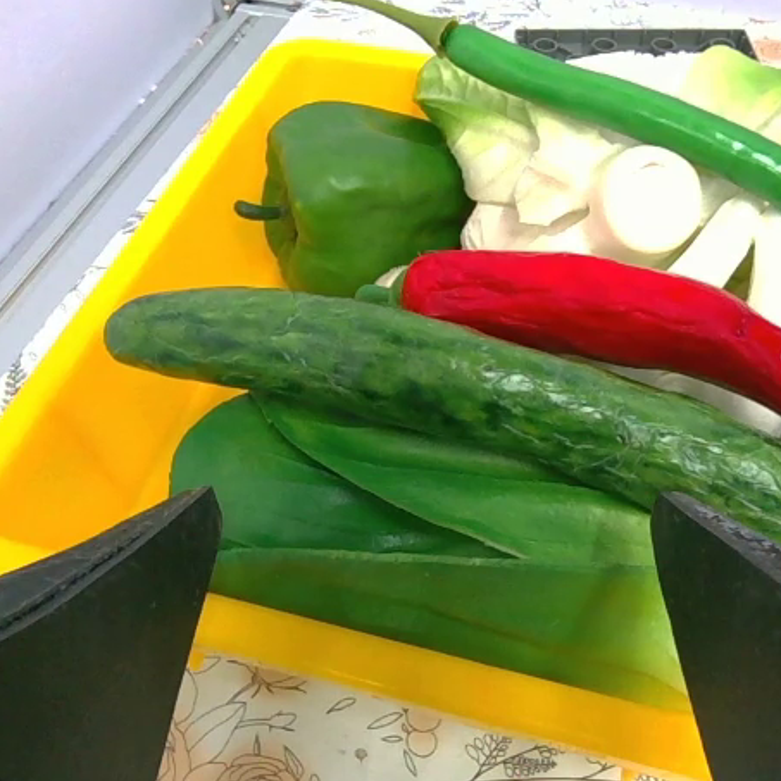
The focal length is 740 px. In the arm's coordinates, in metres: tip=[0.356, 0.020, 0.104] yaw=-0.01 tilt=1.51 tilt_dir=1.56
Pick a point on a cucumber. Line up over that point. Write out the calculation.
Cucumber: pixel (343, 356)
Spot straight below the gripper: (431, 547)
Offset right in the image ≈ -0.020 m
Offset up in the image ≈ 0.039 m
Image right, in the arm's axes = (cos(yaw), sin(yaw)) = (cos(-0.01), sin(-0.01)) = (1.000, -0.010)
Image up, in the arm's axes = (-sin(yaw), cos(yaw)) = (0.010, 1.000)
Move = offset right * image right + offset up * image up = -0.020 * (1.000, -0.010) + 0.039 * (0.010, 1.000) = (-0.020, 0.039) m
Target = tip + move = (0.356, 0.020) + (-0.020, 0.039) = (0.336, 0.059) m
Distance to move = sqrt((-0.020)^2 + 0.039^2) = 0.044 m
Lined up already (within 0.02 m)? 0.044 >= 0.02, so no
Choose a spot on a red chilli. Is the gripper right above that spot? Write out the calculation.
Red chilli: pixel (568, 304)
Spot straight below the gripper: (431, 547)
Offset right in the image ≈ 0.035 m
Offset up in the image ≈ 0.064 m
Image right, in the arm's axes = (cos(yaw), sin(yaw)) = (cos(-0.01), sin(-0.01)) = (1.000, -0.010)
Image up, in the arm's axes = (-sin(yaw), cos(yaw)) = (0.010, 1.000)
Move = offset right * image right + offset up * image up = 0.035 * (1.000, -0.010) + 0.064 * (0.010, 1.000) = (0.036, 0.064) m
Target = tip + move = (0.356, 0.020) + (0.036, 0.064) = (0.392, 0.084) m
Distance to move = sqrt(0.036^2 + 0.064^2) = 0.073 m
Lined up (within 0.02 m)? 0.073 >= 0.02, so no
